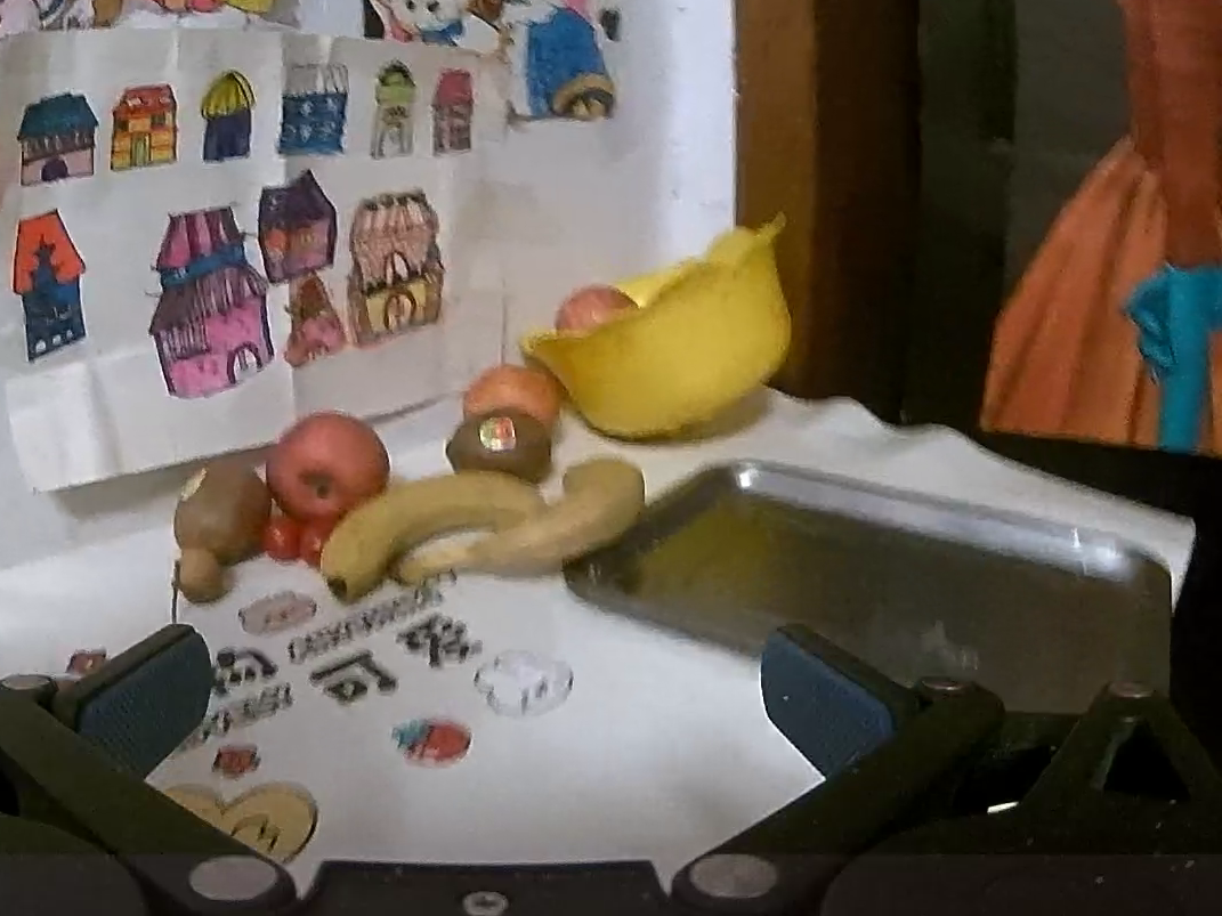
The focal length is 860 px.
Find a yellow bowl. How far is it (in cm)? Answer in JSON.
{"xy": [677, 349], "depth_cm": 54.7}
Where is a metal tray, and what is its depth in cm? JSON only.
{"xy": [876, 572], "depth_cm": 42.7}
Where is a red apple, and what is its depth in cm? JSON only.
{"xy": [325, 465], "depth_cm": 47.4}
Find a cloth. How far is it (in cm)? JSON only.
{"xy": [591, 737], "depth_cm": 32.7}
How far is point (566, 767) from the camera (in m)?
0.310
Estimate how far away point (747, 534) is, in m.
0.484
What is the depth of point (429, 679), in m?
0.367
